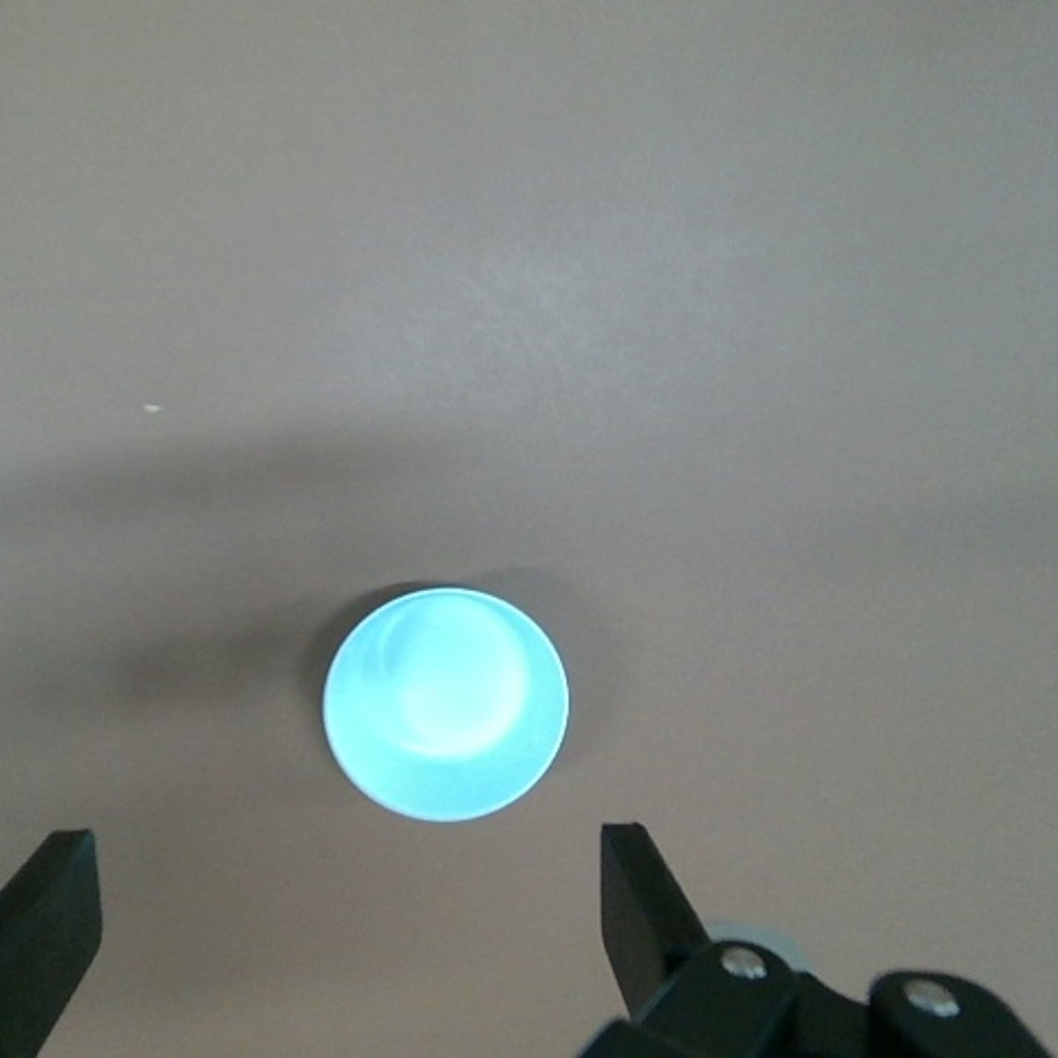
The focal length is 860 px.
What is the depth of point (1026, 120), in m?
0.425
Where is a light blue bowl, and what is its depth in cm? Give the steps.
Location: (448, 684)
Opposite edges: (362, 789), (531, 619)
Span in pixels = √((531 - 362)² + (789 - 619)²) = 240 px
Actual span ≈ 12.3 cm
Depth = focal length × actual span / span in pixels = 860 × 12.3 / 240 = 44.1 cm
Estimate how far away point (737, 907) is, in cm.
48.5
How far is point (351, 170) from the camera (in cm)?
42.8
